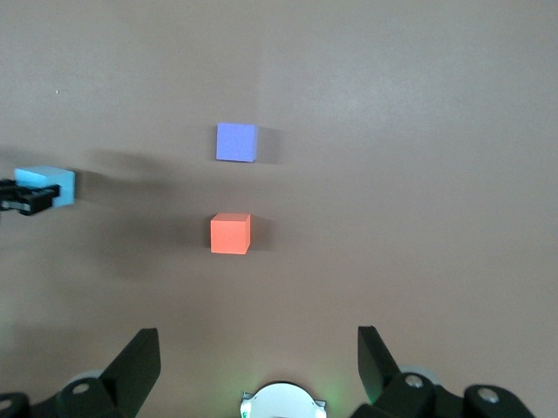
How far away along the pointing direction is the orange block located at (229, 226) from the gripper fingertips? 428 mm
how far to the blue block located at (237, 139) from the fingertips 436 mm
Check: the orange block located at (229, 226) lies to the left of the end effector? yes
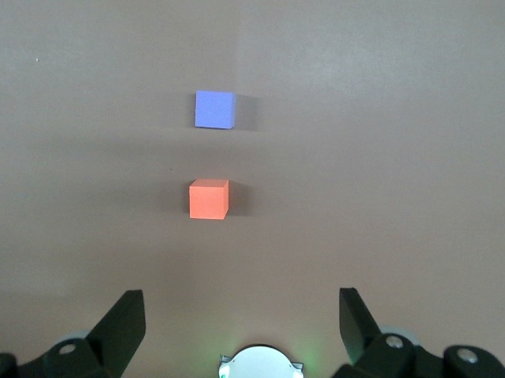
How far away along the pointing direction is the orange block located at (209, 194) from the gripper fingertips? 428 mm
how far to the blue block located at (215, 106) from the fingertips 437 mm
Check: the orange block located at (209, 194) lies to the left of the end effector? yes
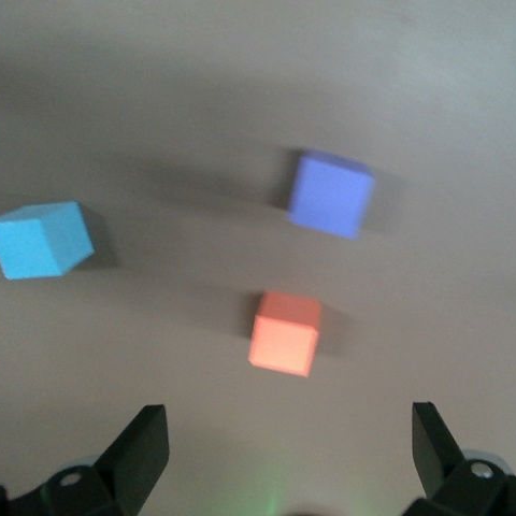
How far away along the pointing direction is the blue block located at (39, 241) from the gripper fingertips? 245 mm
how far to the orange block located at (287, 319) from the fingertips 268 mm
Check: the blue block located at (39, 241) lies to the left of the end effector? yes
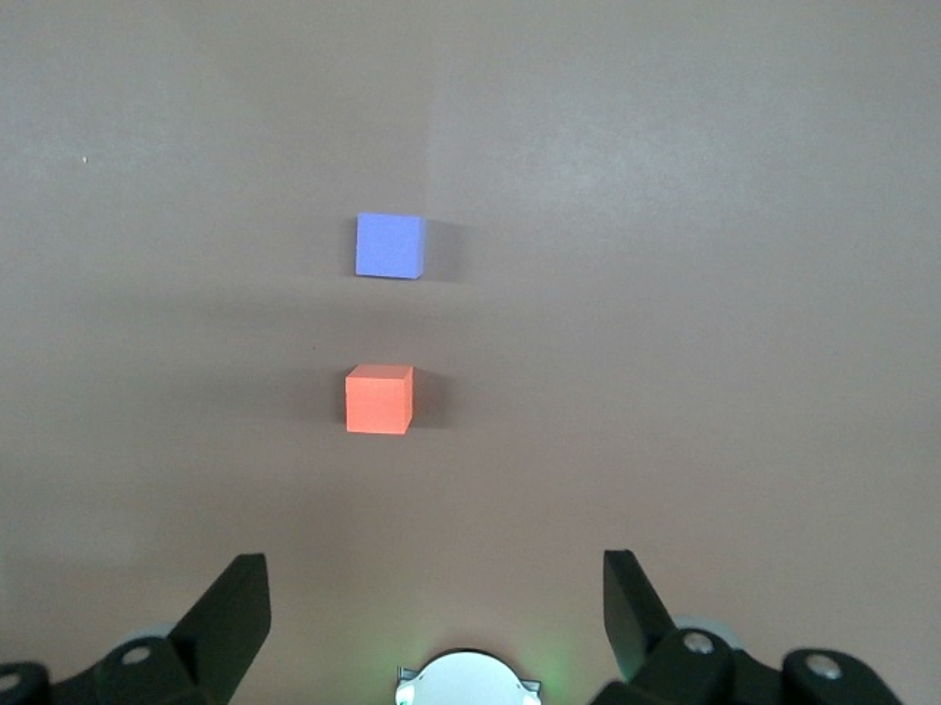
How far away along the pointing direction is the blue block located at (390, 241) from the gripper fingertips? 413 mm
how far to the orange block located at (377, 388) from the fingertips 437 mm
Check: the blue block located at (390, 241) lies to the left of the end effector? yes
